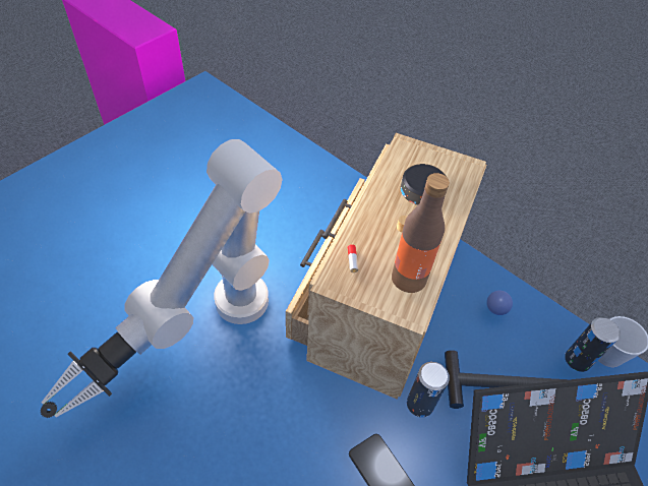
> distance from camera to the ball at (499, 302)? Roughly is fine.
116 centimetres.
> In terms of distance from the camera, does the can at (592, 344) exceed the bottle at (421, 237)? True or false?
True.
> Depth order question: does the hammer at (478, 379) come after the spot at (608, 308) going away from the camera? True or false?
False.
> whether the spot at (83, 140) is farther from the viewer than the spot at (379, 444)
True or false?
True.
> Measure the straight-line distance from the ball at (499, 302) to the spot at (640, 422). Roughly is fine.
32 centimetres.
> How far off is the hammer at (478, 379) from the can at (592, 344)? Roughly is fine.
22 centimetres.
